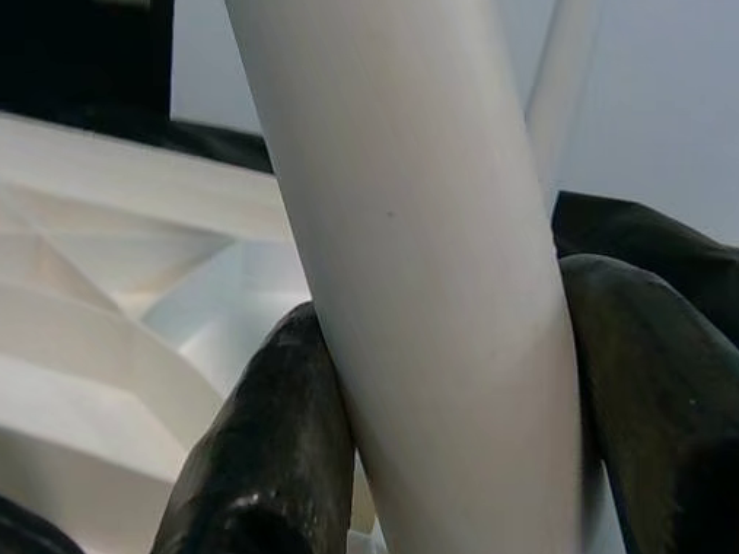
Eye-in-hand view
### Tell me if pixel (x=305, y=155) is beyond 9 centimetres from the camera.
No

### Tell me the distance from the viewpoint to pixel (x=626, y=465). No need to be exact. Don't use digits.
Six centimetres

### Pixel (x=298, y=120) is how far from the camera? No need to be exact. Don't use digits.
Seven centimetres

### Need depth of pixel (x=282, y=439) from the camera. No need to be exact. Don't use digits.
Six centimetres

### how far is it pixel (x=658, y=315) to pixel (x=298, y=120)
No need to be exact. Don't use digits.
Five centimetres

